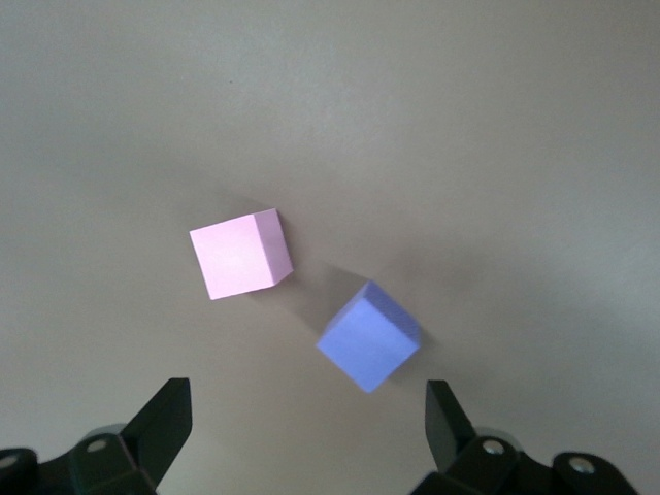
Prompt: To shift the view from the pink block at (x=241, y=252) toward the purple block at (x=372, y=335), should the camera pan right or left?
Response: right

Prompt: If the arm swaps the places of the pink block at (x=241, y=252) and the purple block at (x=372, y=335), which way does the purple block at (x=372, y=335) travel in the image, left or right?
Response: left

